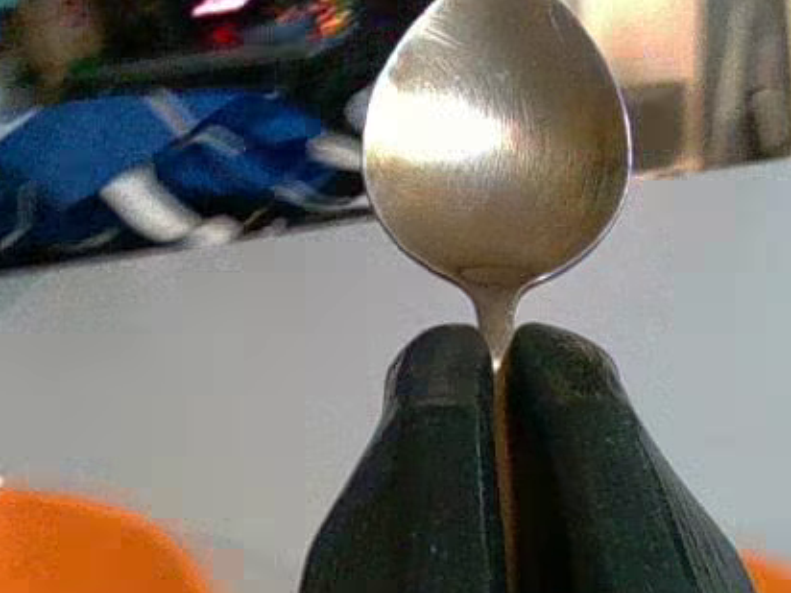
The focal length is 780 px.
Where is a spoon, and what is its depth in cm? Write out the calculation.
Location: (494, 131)
Opposite edges: (406, 250), (589, 35)
Size in pixels = √((589 − 406)² + (250 − 35)²) = 282 px
Physical size ≈ 4.7 cm
Depth = focal length × physical size / size in pixels = 780 × 4.7 / 282 = 13.0 cm
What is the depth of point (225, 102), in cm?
79.7
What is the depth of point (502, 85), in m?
0.128
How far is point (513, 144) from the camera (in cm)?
12.4
